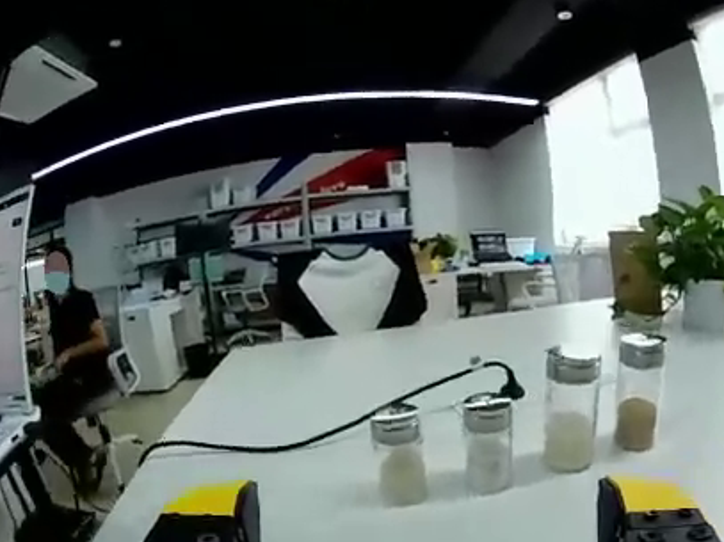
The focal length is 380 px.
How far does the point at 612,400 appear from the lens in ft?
1.349

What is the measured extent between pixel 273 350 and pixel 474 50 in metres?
3.324

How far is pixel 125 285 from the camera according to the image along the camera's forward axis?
15.844ft

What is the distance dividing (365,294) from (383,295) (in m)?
0.056

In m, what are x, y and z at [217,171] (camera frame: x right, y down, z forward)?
(-2.091, -1.446, 4.975)

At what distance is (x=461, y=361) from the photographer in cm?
69.1

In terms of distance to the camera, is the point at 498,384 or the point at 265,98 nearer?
the point at 498,384

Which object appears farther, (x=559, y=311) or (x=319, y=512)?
(x=559, y=311)

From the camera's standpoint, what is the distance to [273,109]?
4318 mm

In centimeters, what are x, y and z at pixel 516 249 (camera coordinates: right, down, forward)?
(149.3, -23.4, 343.1)

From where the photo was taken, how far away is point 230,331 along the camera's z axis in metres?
4.523

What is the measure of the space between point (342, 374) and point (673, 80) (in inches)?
121.10

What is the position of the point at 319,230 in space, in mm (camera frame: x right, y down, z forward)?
(-575, -548, 4971)

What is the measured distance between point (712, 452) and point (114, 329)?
7.359 feet

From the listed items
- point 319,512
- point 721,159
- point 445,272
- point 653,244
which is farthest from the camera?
point 445,272

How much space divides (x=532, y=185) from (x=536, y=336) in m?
4.073

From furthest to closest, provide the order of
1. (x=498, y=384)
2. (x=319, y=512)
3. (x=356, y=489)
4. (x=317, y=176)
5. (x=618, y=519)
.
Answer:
(x=317, y=176) → (x=498, y=384) → (x=356, y=489) → (x=319, y=512) → (x=618, y=519)

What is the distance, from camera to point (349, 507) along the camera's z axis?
0.299 meters

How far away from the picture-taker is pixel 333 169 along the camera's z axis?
5.092m

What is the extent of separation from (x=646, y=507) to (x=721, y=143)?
9.503 ft

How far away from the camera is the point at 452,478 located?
322mm

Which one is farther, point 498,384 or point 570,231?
point 570,231

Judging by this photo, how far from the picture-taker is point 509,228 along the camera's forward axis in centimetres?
497.0
